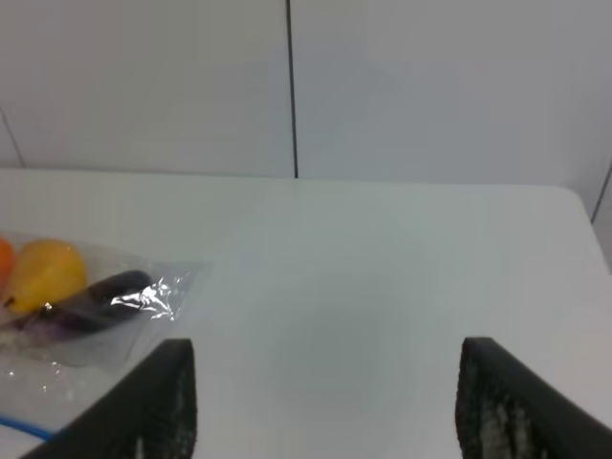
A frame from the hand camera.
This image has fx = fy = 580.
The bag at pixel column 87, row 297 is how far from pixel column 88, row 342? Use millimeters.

56mm.

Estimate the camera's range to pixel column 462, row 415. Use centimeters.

11.6cm.

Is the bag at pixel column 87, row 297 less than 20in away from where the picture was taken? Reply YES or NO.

NO.

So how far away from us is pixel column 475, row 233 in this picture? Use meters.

0.686m.

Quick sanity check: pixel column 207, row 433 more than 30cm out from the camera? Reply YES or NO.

YES.

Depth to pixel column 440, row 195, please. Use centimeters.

74.2cm.

